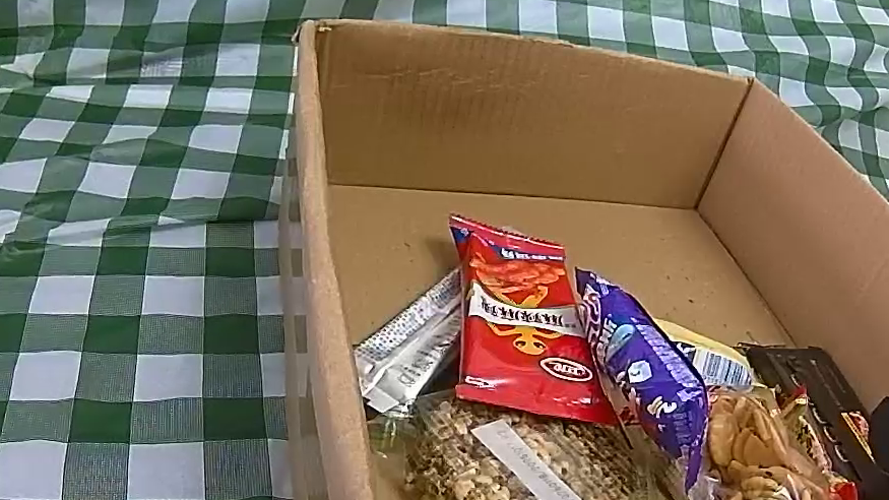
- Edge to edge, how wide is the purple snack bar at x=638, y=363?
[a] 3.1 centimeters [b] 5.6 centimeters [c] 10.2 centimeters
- a
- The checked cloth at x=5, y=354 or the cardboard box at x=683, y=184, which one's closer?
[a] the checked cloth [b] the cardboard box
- a
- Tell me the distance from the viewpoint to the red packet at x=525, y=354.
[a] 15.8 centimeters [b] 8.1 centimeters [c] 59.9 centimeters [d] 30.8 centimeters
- d
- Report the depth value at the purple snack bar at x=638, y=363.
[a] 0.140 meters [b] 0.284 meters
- b
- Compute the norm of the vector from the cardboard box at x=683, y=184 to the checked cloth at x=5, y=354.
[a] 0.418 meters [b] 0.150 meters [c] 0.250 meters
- a
